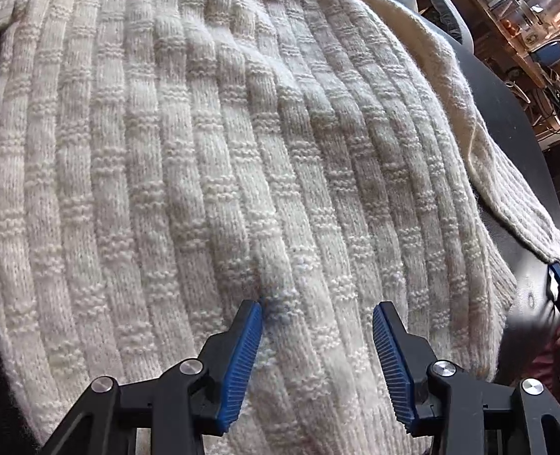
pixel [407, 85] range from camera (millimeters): 185
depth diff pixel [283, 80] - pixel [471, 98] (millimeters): -68
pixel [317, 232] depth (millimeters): 152
